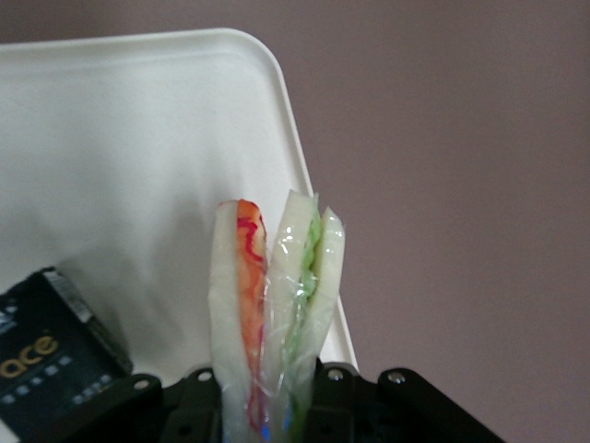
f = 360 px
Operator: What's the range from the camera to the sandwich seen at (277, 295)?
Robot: Around 12.6cm
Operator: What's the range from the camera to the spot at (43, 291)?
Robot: Around 17.4cm
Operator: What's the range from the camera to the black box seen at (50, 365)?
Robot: Around 17.4cm
